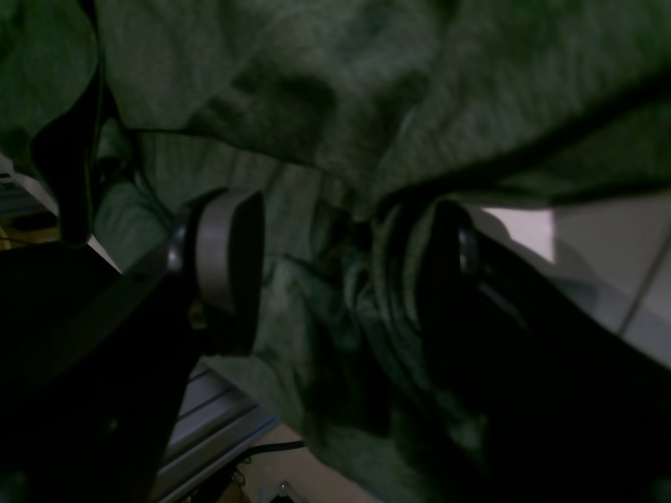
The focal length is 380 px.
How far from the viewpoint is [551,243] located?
0.256 feet

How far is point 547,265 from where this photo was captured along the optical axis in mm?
79

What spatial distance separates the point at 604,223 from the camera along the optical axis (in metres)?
0.074

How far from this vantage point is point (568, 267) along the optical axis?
0.079 m

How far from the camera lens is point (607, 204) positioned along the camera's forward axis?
71 millimetres

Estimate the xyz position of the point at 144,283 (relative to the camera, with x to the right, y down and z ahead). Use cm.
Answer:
(-3.7, 0.6, 7.5)

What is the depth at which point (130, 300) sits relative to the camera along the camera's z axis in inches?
2.77

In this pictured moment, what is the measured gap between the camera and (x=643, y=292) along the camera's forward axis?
2.95 inches

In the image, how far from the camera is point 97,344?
6.0 centimetres

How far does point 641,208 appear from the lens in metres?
0.070
